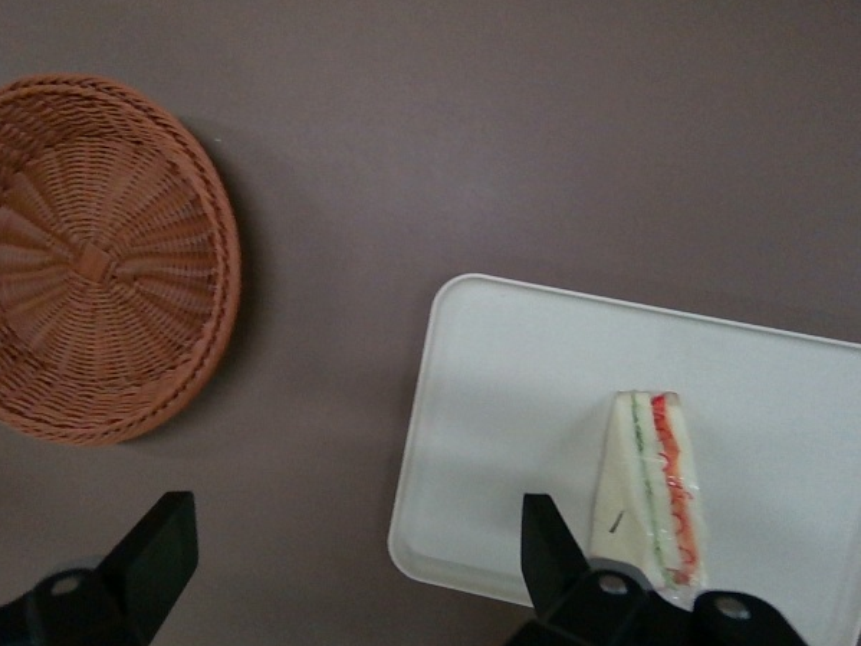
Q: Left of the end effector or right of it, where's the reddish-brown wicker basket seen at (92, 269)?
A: Easy: left.
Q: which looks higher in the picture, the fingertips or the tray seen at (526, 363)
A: In the picture, the tray seen at (526, 363) appears higher than the fingertips.
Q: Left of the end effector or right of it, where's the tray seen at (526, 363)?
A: Easy: right.
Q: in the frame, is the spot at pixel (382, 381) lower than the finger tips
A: No.
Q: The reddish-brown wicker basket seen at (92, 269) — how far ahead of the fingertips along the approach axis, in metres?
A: I'd say 0.333 m.
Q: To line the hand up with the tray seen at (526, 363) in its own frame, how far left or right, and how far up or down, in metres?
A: You'd move 0.113 m to the right and 0.031 m down.
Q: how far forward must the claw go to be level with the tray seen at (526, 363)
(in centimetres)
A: About 29.1 cm, forward only.
